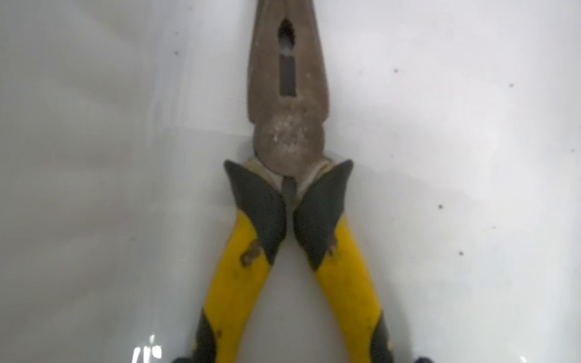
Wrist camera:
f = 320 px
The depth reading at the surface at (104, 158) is 93 mm.
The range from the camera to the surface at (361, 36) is 91 mm.
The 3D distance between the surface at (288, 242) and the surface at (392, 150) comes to 39 mm.
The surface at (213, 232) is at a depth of 95 mm.
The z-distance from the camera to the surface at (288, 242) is 96 mm.
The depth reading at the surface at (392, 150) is 93 mm.
